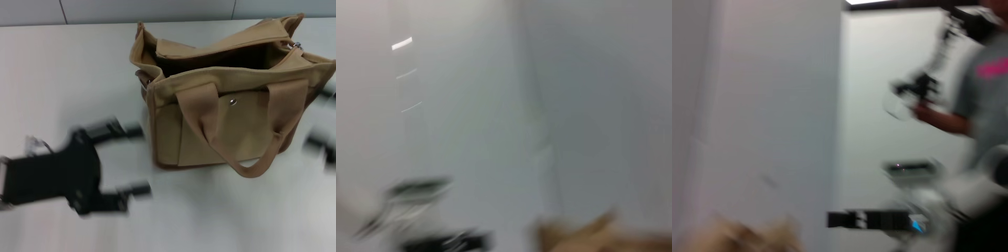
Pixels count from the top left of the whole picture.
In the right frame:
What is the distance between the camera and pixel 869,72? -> Pixel 869,72 sits about 259 cm away.
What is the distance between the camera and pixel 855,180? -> Pixel 855,180 sits about 244 cm away.
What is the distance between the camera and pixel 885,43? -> Pixel 885,43 sits about 267 cm away.
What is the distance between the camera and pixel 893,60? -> Pixel 893,60 sits about 264 cm away.
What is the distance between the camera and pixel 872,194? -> Pixel 872,194 sits about 243 cm away.
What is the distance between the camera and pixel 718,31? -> Pixel 718,31 sits about 97 cm away.
